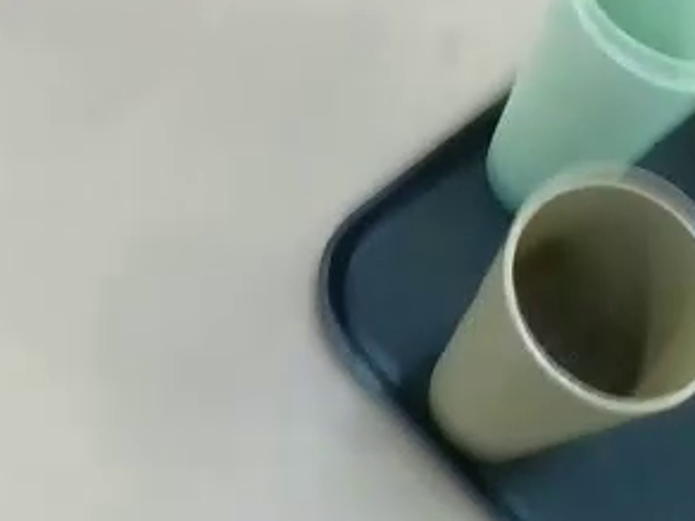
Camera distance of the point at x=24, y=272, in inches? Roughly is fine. Roughly 17in.
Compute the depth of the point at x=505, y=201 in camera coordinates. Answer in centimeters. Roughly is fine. Roughly 47cm.
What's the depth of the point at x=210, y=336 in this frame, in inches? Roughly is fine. Roughly 17in.
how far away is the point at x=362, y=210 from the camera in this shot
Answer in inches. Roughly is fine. Roughly 18in.
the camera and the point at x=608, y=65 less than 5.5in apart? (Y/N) N.
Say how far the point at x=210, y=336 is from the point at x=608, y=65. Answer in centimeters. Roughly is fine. Roughly 23cm.
